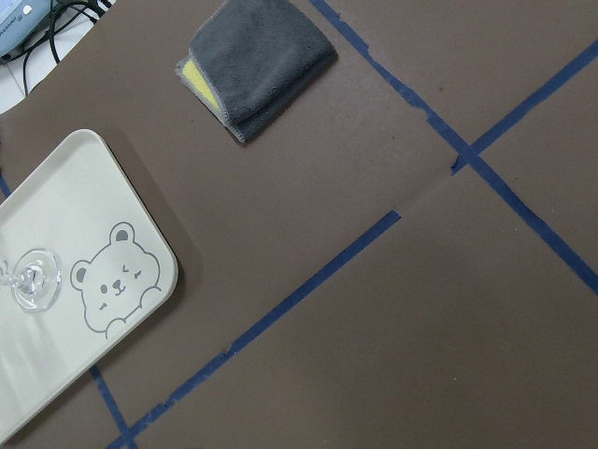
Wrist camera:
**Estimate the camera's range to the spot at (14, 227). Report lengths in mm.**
493

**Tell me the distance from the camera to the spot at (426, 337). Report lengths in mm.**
331

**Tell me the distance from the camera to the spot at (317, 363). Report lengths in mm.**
356

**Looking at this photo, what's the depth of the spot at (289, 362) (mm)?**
364

